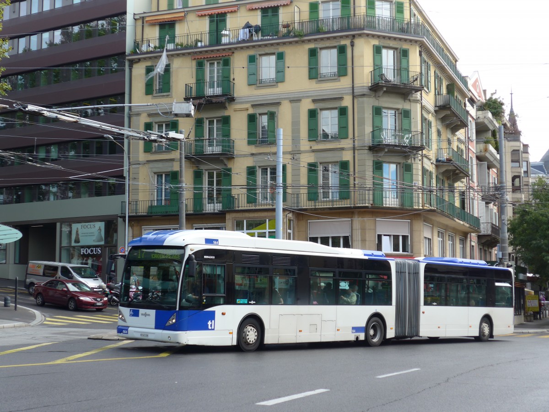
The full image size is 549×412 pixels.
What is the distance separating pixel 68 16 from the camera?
47500mm

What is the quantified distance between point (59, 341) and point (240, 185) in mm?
21636

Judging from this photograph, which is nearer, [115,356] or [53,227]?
[115,356]

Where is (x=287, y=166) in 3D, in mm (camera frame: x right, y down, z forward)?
(767, -2223, 39469)

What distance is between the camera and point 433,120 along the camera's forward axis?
43.0 m

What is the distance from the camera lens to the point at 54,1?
48.8 meters

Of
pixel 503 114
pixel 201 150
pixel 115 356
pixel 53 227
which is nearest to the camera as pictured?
pixel 115 356

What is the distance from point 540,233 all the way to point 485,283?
921 inches

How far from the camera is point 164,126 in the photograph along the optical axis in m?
42.5

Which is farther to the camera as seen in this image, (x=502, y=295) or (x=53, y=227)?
(x=53, y=227)

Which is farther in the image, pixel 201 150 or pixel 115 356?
pixel 201 150

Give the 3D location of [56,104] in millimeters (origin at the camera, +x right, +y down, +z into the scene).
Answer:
(-14859, -6922, 47438)

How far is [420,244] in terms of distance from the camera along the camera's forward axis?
1534 inches

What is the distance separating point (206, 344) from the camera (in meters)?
16.0

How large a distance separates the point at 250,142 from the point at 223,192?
11.0 ft

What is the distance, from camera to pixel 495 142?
204 ft

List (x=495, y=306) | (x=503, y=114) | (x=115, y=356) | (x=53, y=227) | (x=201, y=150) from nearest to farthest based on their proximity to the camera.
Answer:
(x=115, y=356) < (x=495, y=306) < (x=201, y=150) < (x=53, y=227) < (x=503, y=114)

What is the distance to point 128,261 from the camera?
55.3ft

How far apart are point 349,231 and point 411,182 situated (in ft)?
14.5

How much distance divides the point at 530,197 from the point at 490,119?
24.1 ft

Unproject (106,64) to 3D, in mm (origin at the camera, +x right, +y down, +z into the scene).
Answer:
(-11045, -9302, 45625)

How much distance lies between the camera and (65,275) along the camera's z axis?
37188 mm

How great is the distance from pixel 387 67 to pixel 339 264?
72.4 ft
